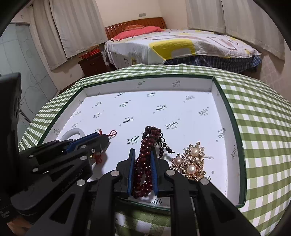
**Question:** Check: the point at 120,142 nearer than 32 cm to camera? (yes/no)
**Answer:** yes

